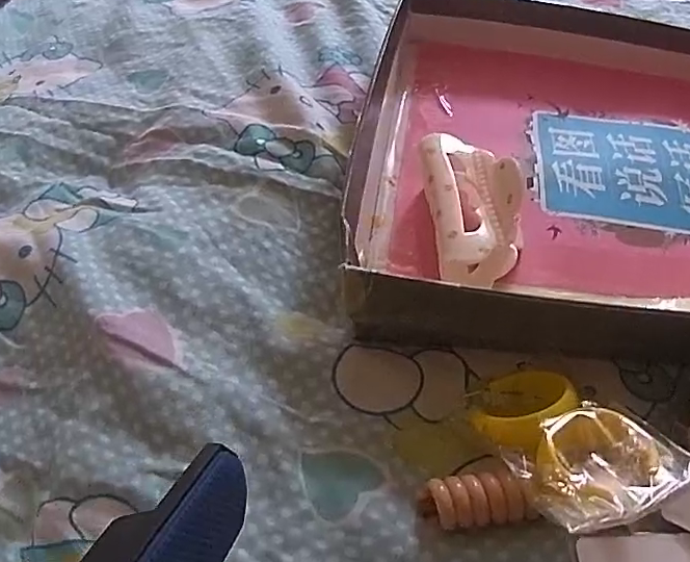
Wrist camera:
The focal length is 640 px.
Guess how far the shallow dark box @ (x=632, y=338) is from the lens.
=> 216 mm
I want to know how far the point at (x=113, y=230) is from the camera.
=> 268 mm
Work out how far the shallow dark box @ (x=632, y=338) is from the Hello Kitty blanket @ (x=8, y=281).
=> 256 mm
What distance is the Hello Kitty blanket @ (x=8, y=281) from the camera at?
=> 252 mm
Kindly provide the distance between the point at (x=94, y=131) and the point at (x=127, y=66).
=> 66 mm
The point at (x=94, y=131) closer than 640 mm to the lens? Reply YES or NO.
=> YES
